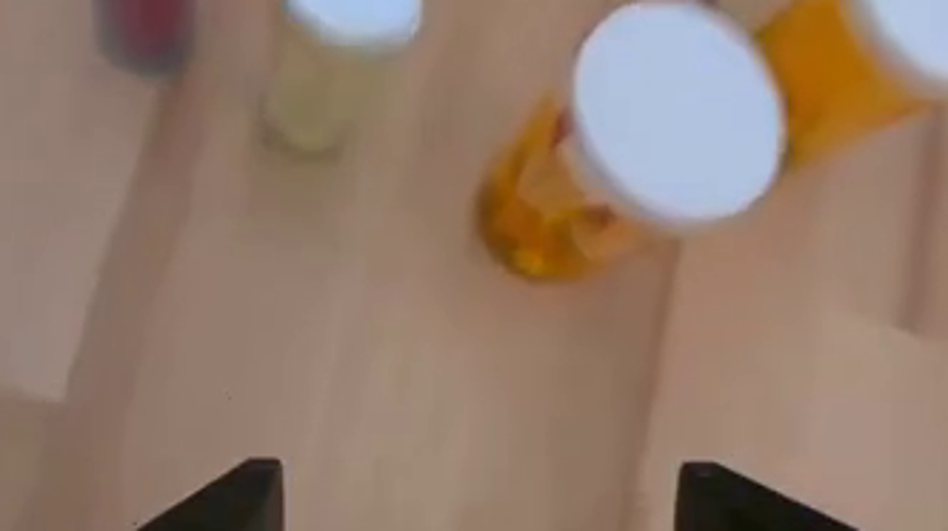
Query: How far must you still advance to be level with the small medicine bottle near [643, 158]?
Result: 3.2 inches.
Query: How much further along its pointing direction must the tool tip go to reach the level of the white cap near [675, 98]?
Result: 3.5 inches.
Query: Is the gripper's aim off the small medicine bottle near [643, 158] by no more than 0.8 inches? Return a boolean.
Result: False
Query: Give the lateral move that would center the gripper on the white cap near [675, 98].
Result: Right 1.7 inches.
Query: In the gripper's own coordinates, how far up or down is the white cap near [675, 98] from its approach axis?
Result: Up 1.4 inches.
